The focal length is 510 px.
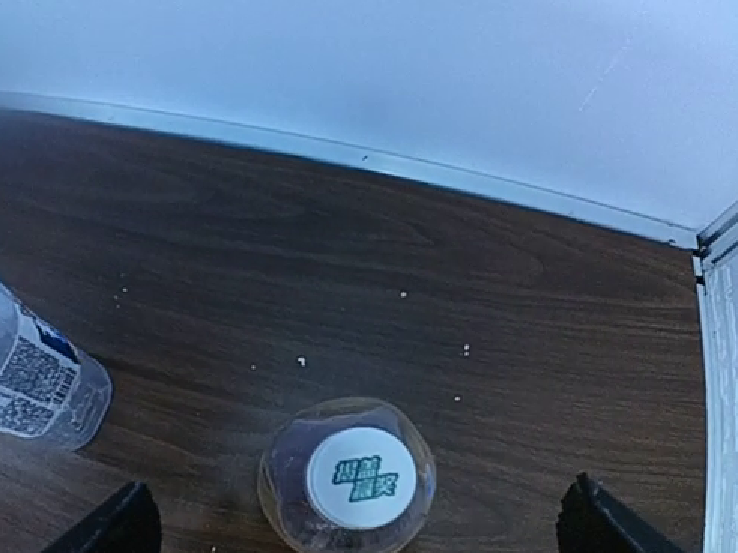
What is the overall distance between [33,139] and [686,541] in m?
0.64

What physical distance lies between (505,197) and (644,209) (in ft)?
0.47

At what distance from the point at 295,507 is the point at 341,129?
0.32 m

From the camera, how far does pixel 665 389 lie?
355mm

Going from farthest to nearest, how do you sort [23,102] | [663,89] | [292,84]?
[23,102] → [292,84] → [663,89]

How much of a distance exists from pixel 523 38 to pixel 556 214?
0.17 meters

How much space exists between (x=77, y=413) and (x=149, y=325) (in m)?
0.09

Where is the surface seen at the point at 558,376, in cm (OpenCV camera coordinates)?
(13.8, 7.4, 35.1)

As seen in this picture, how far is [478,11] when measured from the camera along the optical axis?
28.4 cm

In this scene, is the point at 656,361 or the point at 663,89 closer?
the point at 663,89

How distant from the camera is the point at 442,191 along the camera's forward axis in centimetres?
40.6

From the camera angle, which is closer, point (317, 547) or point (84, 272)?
point (317, 547)

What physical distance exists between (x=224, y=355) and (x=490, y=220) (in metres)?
0.23

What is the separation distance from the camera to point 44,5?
0.31m

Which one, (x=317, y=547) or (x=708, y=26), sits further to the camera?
(x=708, y=26)

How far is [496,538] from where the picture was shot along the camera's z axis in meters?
0.30

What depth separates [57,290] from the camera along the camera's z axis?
32.6 cm

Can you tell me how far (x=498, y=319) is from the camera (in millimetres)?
364

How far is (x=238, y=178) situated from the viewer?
386mm

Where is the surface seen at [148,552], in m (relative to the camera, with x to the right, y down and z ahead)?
(-0.044, 0.056, 0.086)

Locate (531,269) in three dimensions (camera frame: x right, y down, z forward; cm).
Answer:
(12.7, -0.4, 38.5)

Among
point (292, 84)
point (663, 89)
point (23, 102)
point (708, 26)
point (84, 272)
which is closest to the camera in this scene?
point (708, 26)

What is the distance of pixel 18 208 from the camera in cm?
34.9
